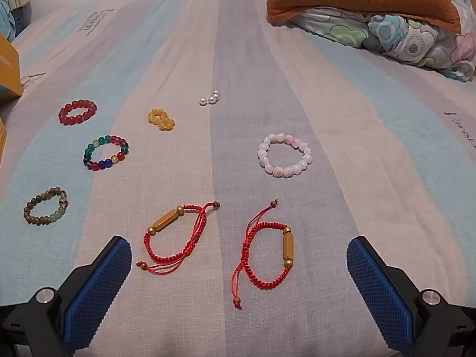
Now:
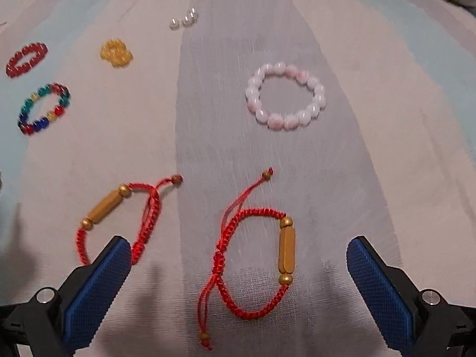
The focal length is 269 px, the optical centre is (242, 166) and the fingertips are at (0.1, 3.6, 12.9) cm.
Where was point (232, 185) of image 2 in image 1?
[252, 209]
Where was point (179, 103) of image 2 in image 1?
[213, 158]
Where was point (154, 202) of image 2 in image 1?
[202, 217]
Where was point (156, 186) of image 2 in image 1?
[203, 207]
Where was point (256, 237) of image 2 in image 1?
[268, 239]
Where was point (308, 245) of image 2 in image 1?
[302, 244]
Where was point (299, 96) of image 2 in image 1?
[294, 155]
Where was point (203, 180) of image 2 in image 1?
[232, 205]
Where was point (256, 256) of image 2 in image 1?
[269, 250]
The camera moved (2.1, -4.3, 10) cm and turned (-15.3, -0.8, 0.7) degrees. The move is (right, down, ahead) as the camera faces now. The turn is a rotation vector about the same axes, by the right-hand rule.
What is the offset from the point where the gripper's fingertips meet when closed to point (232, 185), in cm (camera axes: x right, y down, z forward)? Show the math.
Same point in image 1: (252, 209)
Lens distortion: small
Without the rotation = (252, 209) rotated by (15.3, 0.8, -0.7) degrees = (256, 137)
Parallax in y = 137 − 185 = -48 px
Pixels from centre = 137 − 166 = -29 px
Depth = (focal length × move down − pixels from centre × move ahead) ÷ parallax = (269 × (-4.3) − (-29) × 10) ÷ (-48) = (-1156.7 − (-290)) ÷ (-48) = -866.7 ÷ (-48) = 18.1 cm
Right of the camera = (x − centre x) × depth ÷ focal length = (232 − 242) × 18.1 ÷ 269 = -0.7 cm
Down from the camera = (y − centre y) × depth ÷ focal length = (185 − 166) × 18.1 ÷ 269 = 1.3 cm
From the fingertips = (right, down, depth) − fingertips = (-0.7, 1.3, 18.1) − (0.1, 3.6, 12.9) = (-0.8, -2.3, 5.2) cm
Between the fingers? no
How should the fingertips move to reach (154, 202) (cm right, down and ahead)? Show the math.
Same point in image 1: (202, 217)
Lens distortion: small
Without the rotation = (202, 217) rotated by (15.3, 0.8, -0.7) degrees = (207, 145)
Parallax in y = 145 − 202 = -57 px
Pixels from centre = 145 − 166 = -21 px
Depth = (focal length × move down − pixels from centre × move ahead) ÷ parallax = (269 × (-4.3) − (-21) × 10) ÷ (-57) = (-1156.7 − (-210)) ÷ (-57) = -946.7 ÷ (-57) = 16.6 cm
Right of the camera ≈ -5.7 cm
Down from the camera ≈ 2.4 cm
From the fingertips = (right, down, depth) − fingertips = (-5.7, 2.4, 16.6) − (0.1, 3.6, 12.9) = (-5.8, -1.2, 3.7) cm
Between the fingers? no
